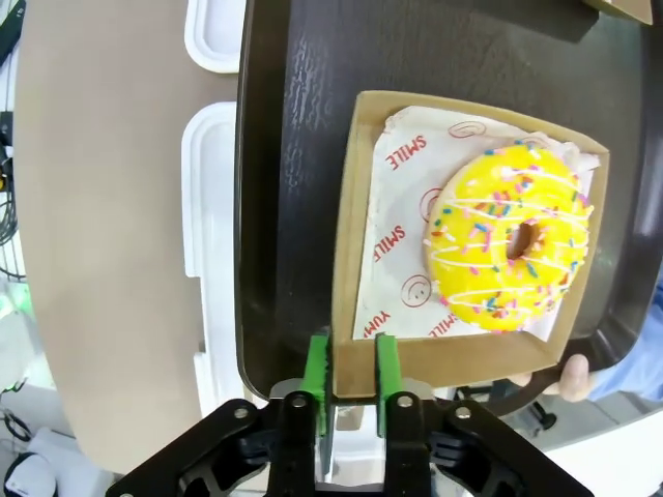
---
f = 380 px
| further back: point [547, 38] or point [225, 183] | Point [225, 183]. |
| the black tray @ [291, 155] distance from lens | 17.6 cm. |
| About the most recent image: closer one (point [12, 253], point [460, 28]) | Point [460, 28]. |
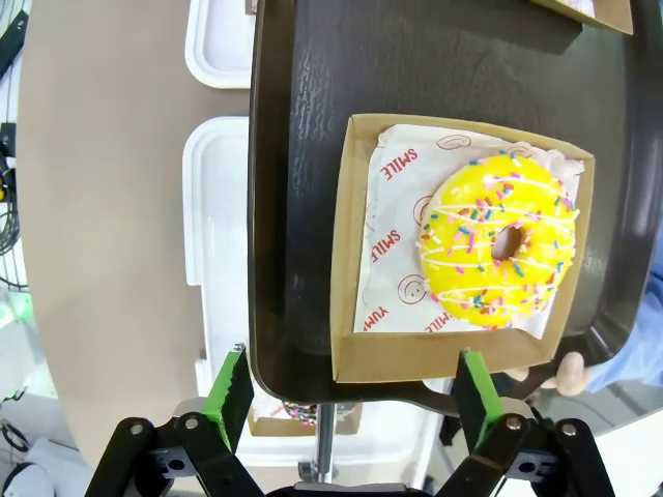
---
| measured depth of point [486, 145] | 17.7 cm. |
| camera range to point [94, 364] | 43.8 cm. |
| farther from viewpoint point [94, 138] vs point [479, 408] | Point [94, 138]. |
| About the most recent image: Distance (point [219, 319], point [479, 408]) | 37.3 cm. |
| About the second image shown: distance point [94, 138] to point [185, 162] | 13.1 cm. |
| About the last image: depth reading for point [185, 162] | 35.4 cm. |
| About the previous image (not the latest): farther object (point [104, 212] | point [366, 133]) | Point [104, 212]. |
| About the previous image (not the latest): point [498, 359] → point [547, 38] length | 18.3 cm. |
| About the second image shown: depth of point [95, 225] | 38.6 cm. |
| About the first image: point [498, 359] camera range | 18.9 cm. |
